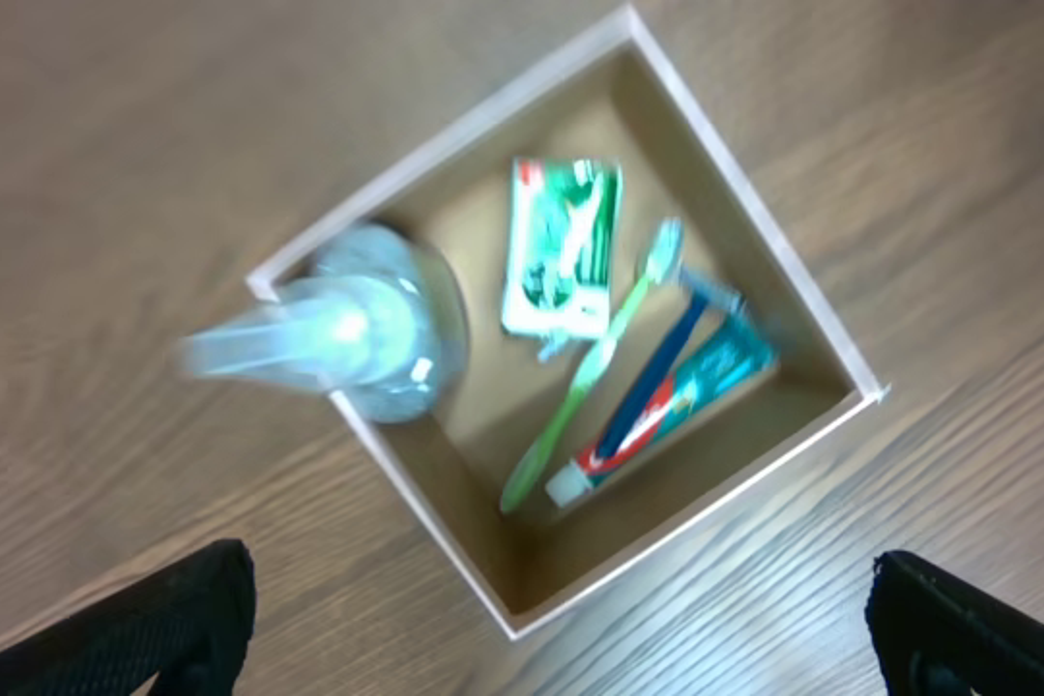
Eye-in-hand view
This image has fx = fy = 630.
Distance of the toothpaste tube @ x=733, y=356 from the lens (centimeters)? 35.4 cm
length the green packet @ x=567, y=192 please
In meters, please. 0.087 m
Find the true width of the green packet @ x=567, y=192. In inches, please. 2.0 in
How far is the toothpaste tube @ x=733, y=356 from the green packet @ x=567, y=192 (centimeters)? 13.0 cm
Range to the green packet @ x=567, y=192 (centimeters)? 32.2 cm
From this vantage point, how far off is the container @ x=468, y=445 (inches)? 14.2 in
